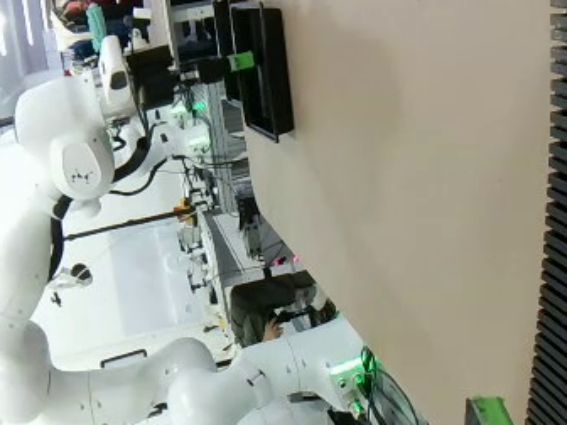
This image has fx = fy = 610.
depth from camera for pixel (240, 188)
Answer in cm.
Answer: Looks like 280.2 centimetres.
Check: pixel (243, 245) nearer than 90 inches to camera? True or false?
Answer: False
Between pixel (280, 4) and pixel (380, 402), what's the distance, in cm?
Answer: Straight line: 73.8 centimetres.
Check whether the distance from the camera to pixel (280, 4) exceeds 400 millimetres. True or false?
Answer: True
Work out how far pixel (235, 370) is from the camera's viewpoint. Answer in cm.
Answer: Its depth is about 106.8 centimetres.
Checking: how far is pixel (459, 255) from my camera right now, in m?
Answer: Around 0.441 metres.
